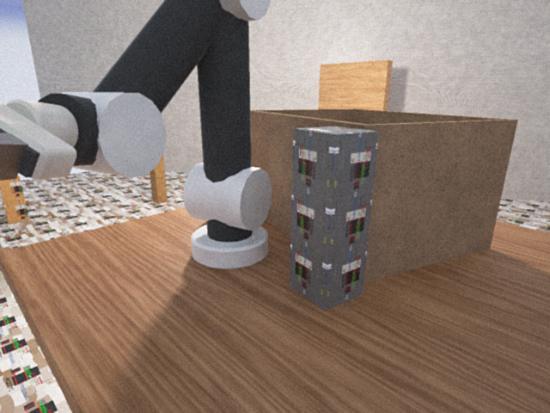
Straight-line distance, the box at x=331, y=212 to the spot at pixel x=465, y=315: 0.215 metres.
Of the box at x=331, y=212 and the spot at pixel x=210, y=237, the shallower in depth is the box at x=331, y=212.
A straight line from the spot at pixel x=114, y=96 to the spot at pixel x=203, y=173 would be 0.182 metres long.
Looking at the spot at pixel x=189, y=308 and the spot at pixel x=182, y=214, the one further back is the spot at pixel x=182, y=214.
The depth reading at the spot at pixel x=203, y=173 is 0.532 metres.
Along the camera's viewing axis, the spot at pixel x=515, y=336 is 0.390 metres out.
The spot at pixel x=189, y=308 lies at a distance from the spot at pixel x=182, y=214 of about 0.364 metres.
